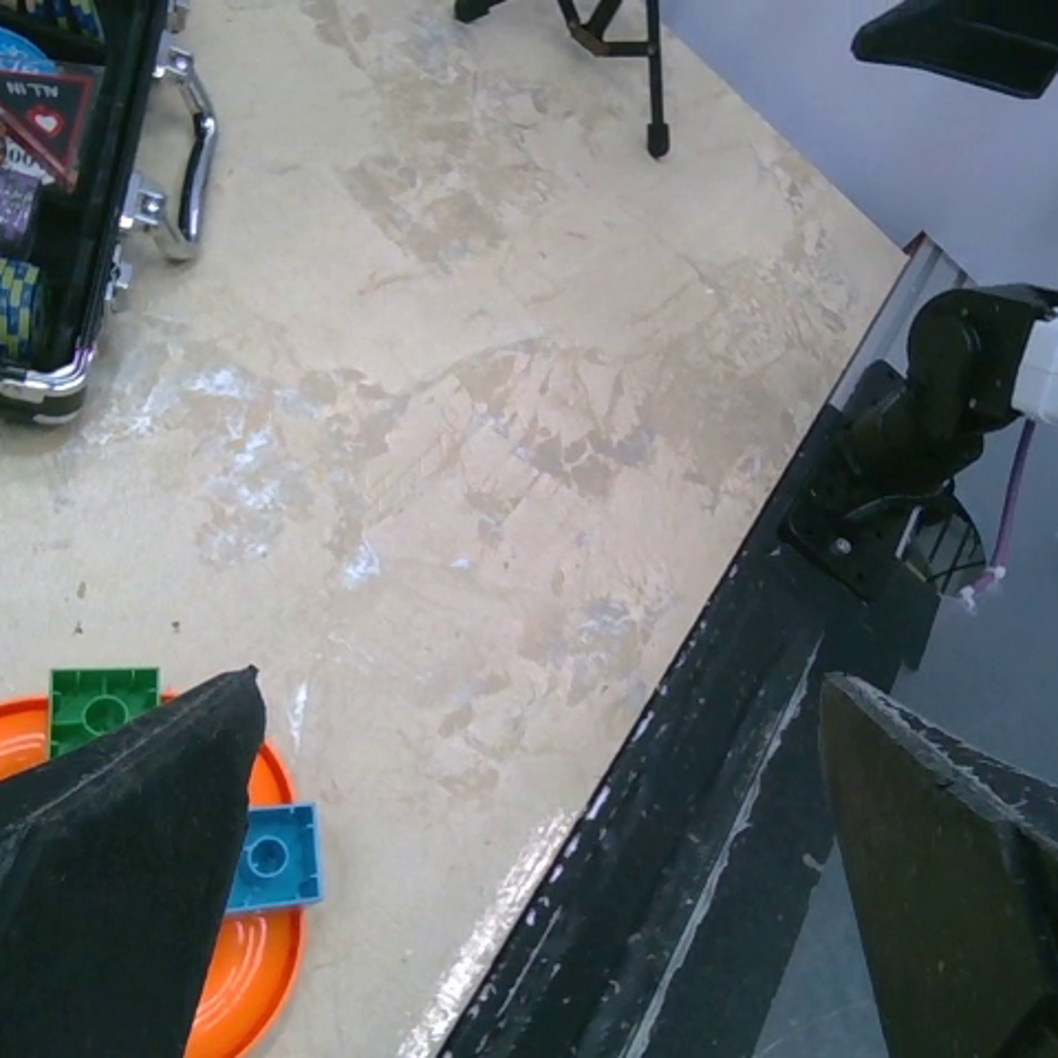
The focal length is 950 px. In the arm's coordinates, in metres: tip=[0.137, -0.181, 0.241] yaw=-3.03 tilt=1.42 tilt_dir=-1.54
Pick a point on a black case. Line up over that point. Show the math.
Black case: at (111, 208)
Where the gripper would land: (267, 910)
Gap right in the picture: about -0.109 m
Gap up in the picture: about 0.257 m
Picture right, in the arm's axes = (cos(yaw), sin(yaw)) = (cos(-3.03), sin(-3.03)) = (-0.994, -0.111)
Picture up, in the arm's axes = (-sin(yaw), cos(yaw)) = (0.111, -0.994)
Move = gap right * picture right + gap up * picture up = -0.109 * (-0.994, -0.111) + 0.257 * (0.111, -0.994) = (0.137, -0.243) m
Goal = tip + move = (0.137, -0.181) + (0.137, -0.243) = (0.274, -0.424) m
Length of the move = sqrt(0.137^2 + (-0.243)^2) = 0.279 m
Lined up already (within 0.02 m)? 0.279 >= 0.02, so no
